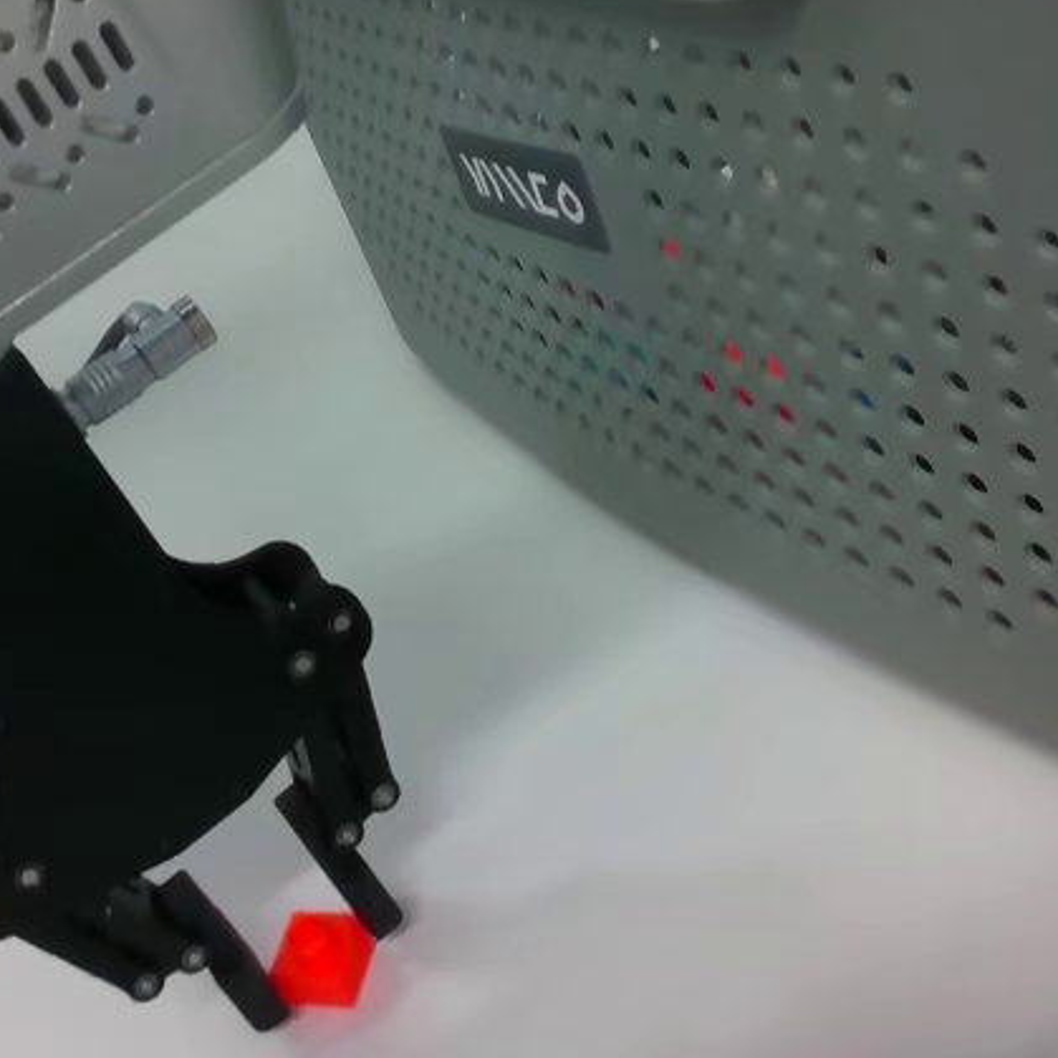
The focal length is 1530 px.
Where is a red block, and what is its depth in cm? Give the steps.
Location: (324, 958)
Opposite edges: (276, 960), (372, 960)
Span in pixels = 372 − 276 = 96 px
Real span ≈ 1.9 cm
Depth = focal length × real span / span in pixels = 1530 × 1.9 / 96 = 30.3 cm
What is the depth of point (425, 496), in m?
0.42
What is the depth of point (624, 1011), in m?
0.28
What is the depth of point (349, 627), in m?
0.26
